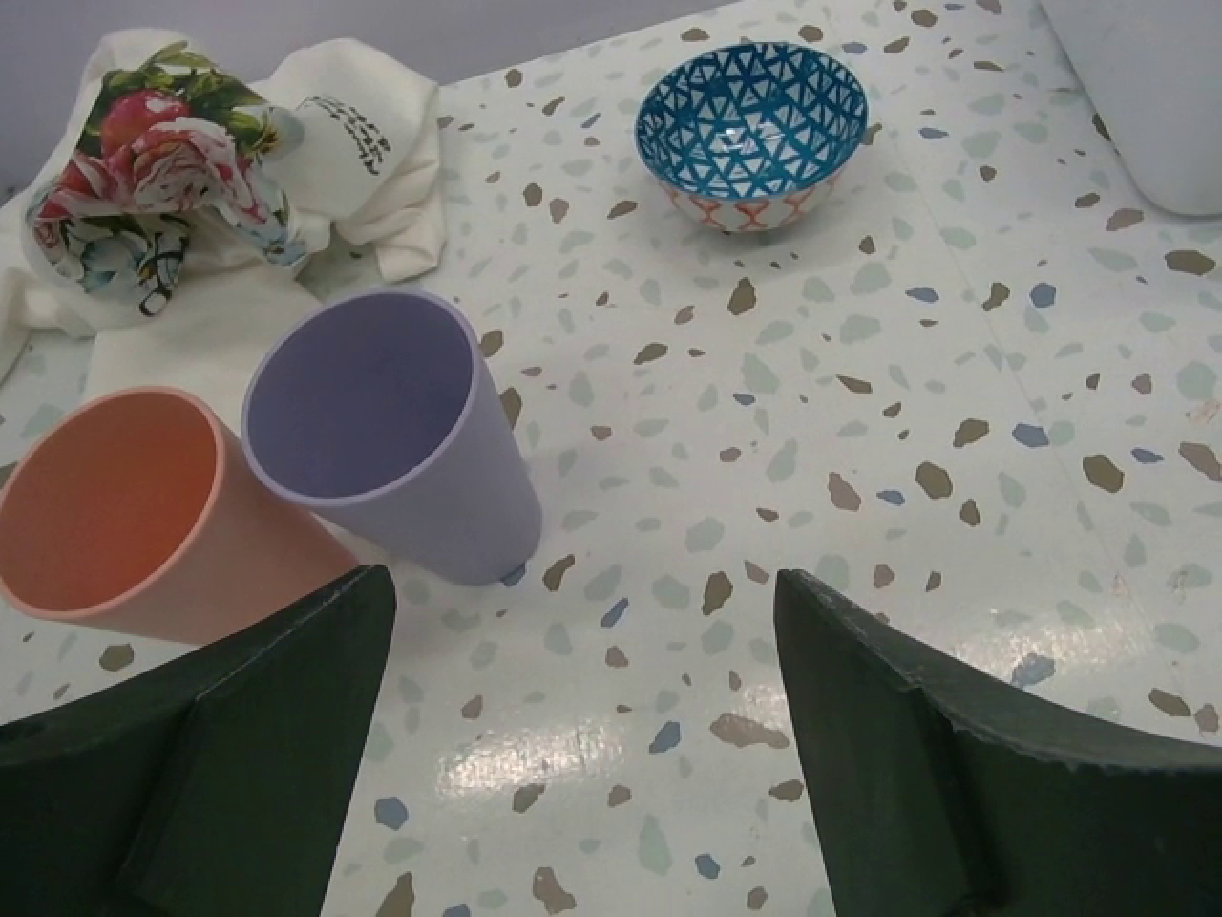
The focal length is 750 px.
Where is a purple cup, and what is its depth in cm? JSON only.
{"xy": [384, 451], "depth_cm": 32.3}
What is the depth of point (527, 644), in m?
0.33
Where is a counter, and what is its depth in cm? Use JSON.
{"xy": [860, 440], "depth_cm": 34.9}
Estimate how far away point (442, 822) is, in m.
0.31
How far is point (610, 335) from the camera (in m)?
0.40
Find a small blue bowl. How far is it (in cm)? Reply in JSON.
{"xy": [751, 132], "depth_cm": 42.8}
